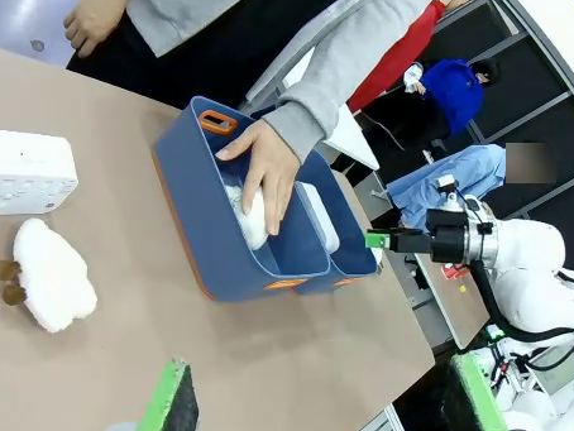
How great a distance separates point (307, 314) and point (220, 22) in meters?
0.509

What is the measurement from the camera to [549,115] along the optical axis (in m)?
4.256

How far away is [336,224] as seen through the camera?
2.919ft

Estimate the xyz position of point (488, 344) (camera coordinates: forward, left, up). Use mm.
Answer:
(2169, -1050, -668)

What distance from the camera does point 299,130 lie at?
66.6 cm

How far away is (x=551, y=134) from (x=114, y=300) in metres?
4.924

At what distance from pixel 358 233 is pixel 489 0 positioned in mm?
5025

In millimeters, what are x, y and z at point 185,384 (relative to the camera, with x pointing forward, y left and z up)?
(129, 31, -50)

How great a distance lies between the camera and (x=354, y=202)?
1.260 m

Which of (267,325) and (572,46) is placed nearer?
(267,325)

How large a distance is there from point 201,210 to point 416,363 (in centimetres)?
70.7

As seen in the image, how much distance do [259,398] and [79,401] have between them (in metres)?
0.249

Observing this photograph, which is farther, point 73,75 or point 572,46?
point 572,46

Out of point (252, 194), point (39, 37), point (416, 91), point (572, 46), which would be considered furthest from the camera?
point (572, 46)

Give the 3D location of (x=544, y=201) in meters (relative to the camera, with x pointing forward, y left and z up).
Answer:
(4.297, -2.690, 0.182)

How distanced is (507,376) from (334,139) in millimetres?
1656

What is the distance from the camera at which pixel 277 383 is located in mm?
577

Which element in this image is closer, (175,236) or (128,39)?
(175,236)

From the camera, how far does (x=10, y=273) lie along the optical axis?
0.340 m

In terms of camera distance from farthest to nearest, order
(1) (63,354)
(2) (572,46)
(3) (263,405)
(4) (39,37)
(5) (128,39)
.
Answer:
(2) (572,46), (4) (39,37), (5) (128,39), (3) (263,405), (1) (63,354)

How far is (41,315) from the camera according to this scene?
13.21 inches

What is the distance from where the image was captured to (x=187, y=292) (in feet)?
1.762

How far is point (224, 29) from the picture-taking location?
2.400 feet
